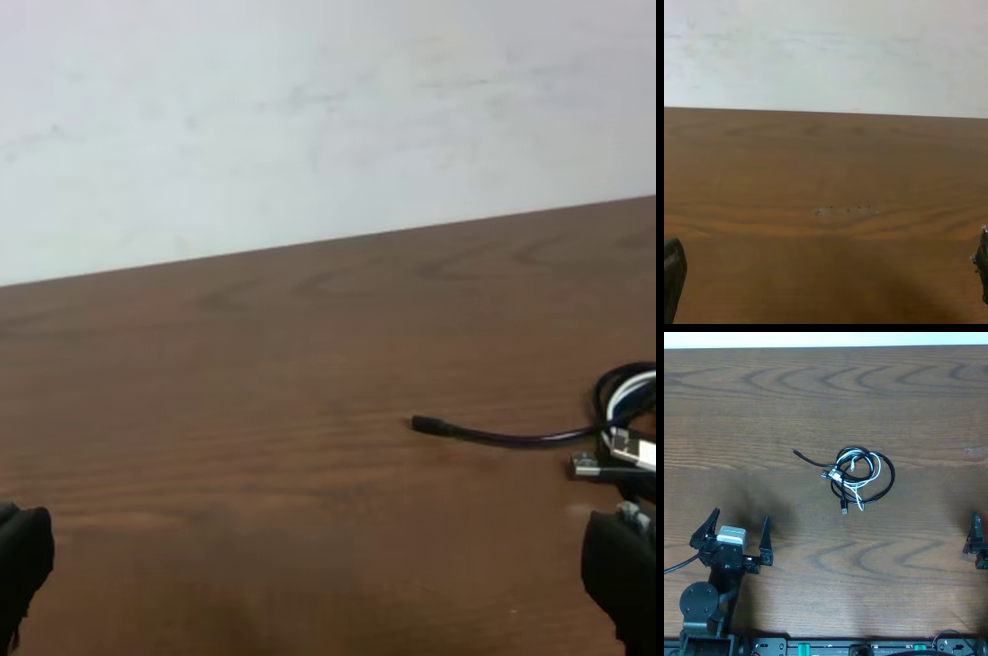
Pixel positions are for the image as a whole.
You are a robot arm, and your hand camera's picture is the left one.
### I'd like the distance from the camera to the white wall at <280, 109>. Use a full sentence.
The camera's distance to the white wall at <280, 109> comes out to 55.3 centimeters.

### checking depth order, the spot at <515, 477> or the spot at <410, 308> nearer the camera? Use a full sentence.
Between the spot at <515, 477> and the spot at <410, 308>, the one closer to the camera is the spot at <515, 477>.

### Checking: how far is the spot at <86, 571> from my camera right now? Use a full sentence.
Measured from the camera, the spot at <86, 571> is 29.3 centimeters away.

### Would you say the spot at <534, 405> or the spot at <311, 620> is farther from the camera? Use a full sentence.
Of the spot at <534, 405> and the spot at <311, 620>, the more remote from the camera is the spot at <534, 405>.

